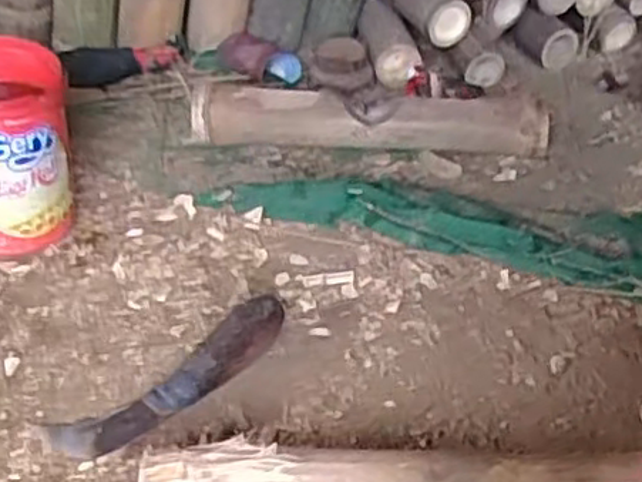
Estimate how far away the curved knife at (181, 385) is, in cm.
70.9
